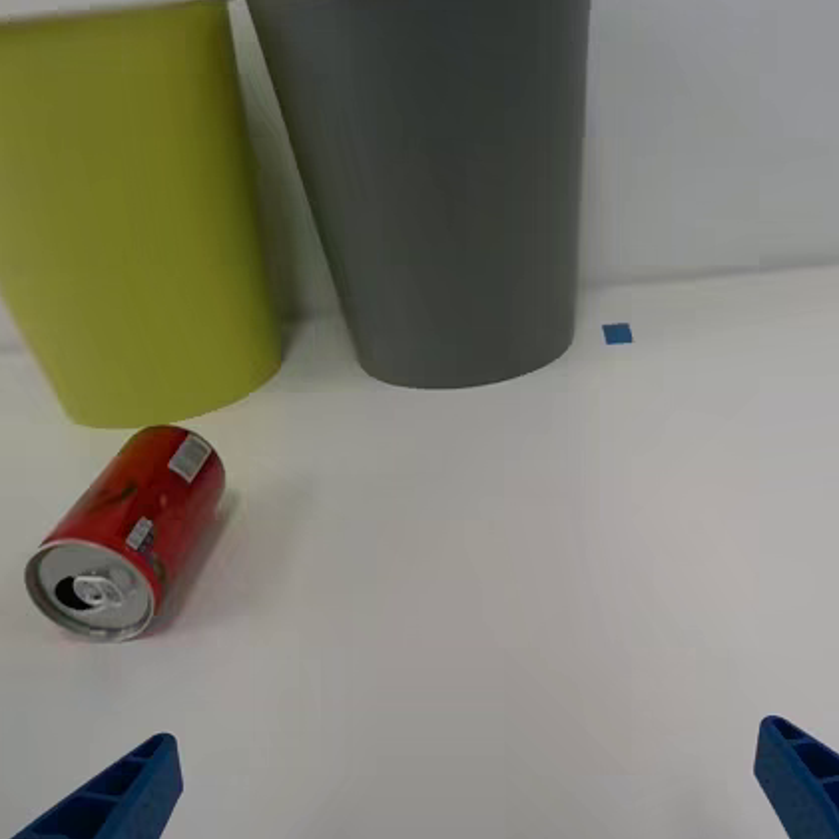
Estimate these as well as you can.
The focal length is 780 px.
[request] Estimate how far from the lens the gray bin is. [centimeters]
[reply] Seen from the camera, the gray bin lies at a depth of 41.6 centimetres.
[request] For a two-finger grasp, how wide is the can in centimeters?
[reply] For the can, the width is 5.1 centimetres.
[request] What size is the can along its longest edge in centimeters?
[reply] The maximum extent of the can is roughly 10.9 centimetres.
